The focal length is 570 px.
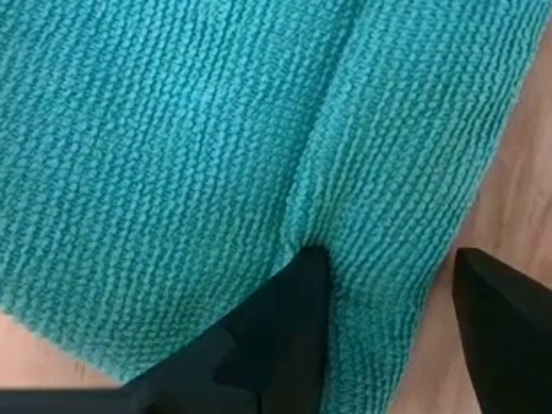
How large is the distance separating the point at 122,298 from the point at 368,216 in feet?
0.149

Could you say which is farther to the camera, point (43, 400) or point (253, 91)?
point (253, 91)

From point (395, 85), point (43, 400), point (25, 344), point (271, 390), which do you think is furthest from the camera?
point (25, 344)

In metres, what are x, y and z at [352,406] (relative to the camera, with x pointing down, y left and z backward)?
(0.034, -0.014, -0.100)

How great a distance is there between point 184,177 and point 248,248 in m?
0.017

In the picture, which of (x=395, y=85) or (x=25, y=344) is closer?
(x=395, y=85)

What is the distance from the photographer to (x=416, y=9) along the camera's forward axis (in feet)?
0.295

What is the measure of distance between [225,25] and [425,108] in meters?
0.037

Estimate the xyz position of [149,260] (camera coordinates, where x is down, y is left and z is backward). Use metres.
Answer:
(0.009, 0.022, -0.103)

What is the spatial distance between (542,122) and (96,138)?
82mm

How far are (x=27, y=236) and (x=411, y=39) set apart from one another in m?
0.072

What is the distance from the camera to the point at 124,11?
100mm

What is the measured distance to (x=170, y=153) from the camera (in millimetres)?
101

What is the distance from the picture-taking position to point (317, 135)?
0.097 m

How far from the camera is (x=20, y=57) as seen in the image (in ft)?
0.324

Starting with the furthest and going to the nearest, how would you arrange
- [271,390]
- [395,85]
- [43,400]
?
[395,85], [271,390], [43,400]

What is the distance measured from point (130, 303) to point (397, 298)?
0.047 m

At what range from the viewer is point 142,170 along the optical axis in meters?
0.102

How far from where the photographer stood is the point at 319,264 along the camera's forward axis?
0.319 feet

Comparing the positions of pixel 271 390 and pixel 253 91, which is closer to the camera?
pixel 271 390

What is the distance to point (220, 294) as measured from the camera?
0.105m

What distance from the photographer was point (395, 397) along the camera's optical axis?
0.366 feet

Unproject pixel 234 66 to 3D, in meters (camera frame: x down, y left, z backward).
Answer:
(-0.024, 0.007, -0.099)
